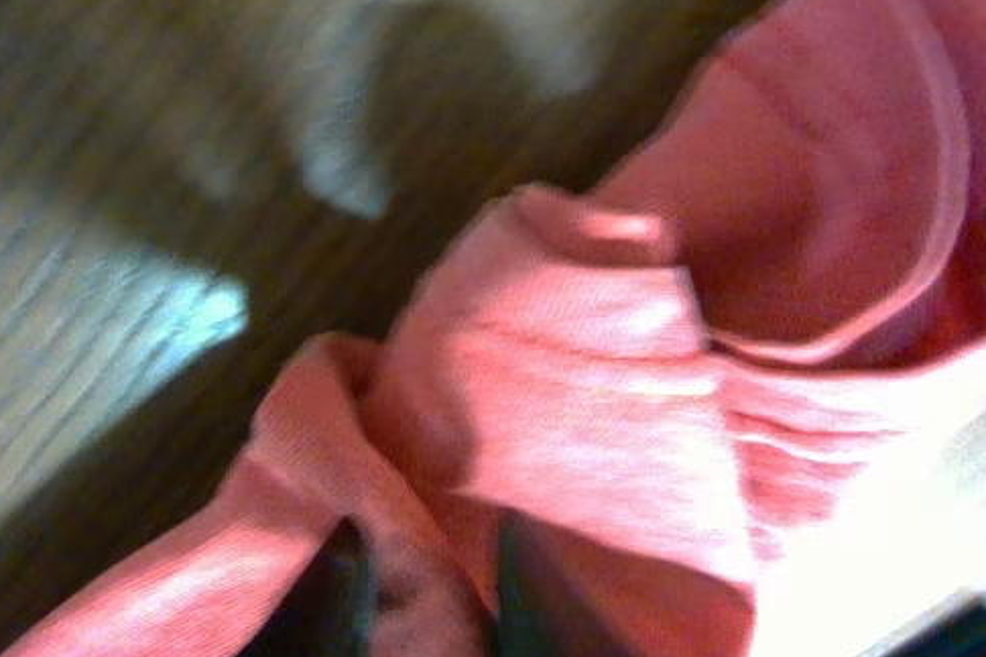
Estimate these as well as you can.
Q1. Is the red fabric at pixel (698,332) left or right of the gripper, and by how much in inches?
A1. 1.4 right

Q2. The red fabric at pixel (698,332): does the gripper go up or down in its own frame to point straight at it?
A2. up

